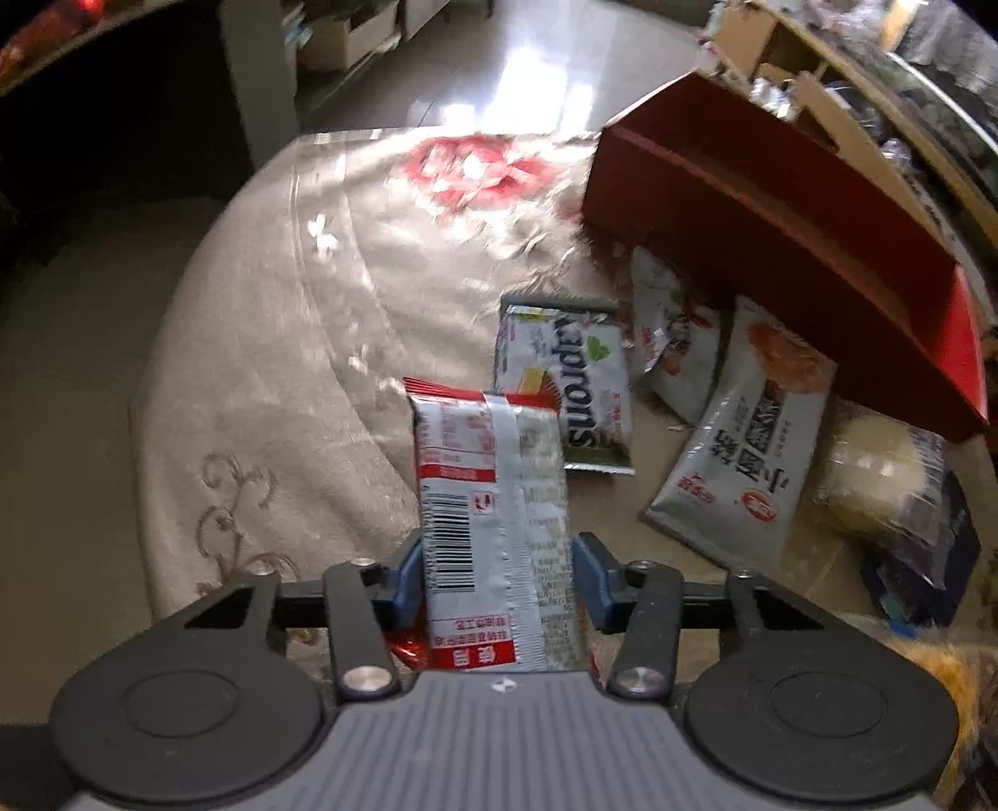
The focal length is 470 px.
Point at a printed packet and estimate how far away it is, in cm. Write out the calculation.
Location: (562, 350)
Opposite edges: (496, 385), (628, 385)
Span in pixels = 628 − 496 = 132 px
Physical span ≈ 5.6 cm
Depth = focal length × physical span / span in pixels = 470 × 5.6 / 132 = 19.9 cm
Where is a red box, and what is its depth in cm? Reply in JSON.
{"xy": [698, 176], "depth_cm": 18.5}
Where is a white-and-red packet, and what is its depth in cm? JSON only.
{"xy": [490, 468], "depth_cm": 13.0}
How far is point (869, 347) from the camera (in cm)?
18.8
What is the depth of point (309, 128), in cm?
51.9
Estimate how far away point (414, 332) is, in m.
0.210
